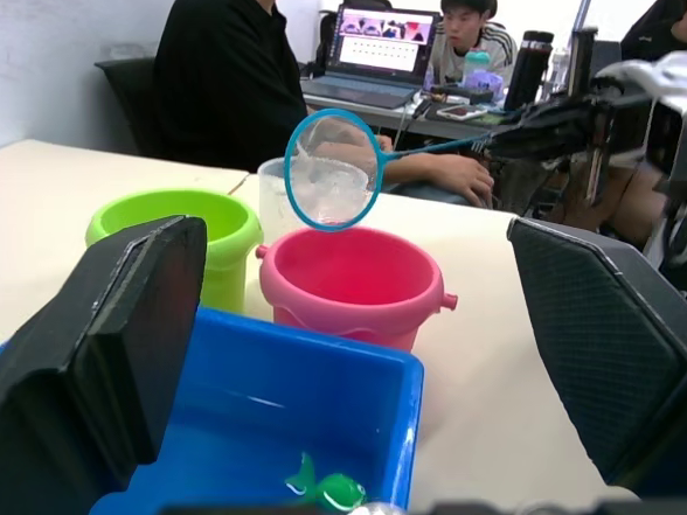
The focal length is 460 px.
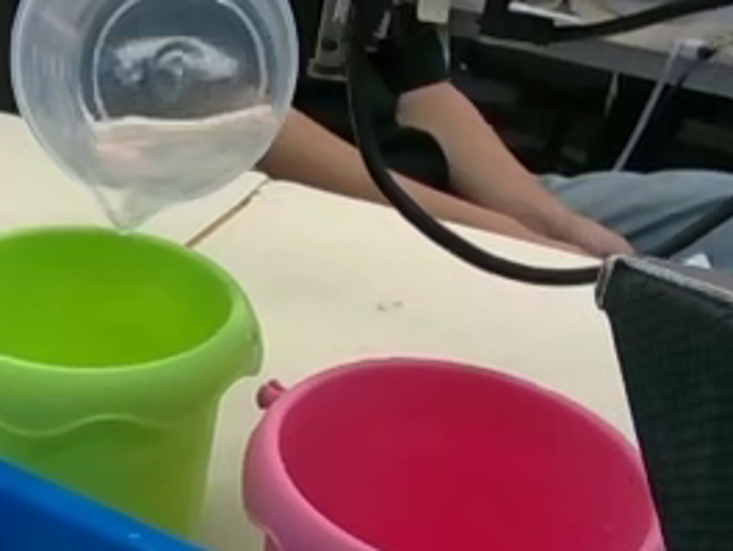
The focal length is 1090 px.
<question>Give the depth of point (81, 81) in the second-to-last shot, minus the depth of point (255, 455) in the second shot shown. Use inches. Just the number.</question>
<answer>19.6</answer>
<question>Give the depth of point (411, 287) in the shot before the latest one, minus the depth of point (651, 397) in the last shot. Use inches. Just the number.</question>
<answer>9.3</answer>
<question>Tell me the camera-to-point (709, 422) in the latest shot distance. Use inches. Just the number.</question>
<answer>3.4</answer>
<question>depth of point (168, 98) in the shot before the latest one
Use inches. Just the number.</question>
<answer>34.2</answer>
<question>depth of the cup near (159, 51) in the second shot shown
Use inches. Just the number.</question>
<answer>14.5</answer>
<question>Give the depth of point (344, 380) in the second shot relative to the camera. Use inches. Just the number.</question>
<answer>13.7</answer>
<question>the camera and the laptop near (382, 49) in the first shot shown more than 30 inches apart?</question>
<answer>Yes.</answer>
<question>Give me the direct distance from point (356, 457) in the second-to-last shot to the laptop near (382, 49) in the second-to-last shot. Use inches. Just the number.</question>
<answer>51.5</answer>
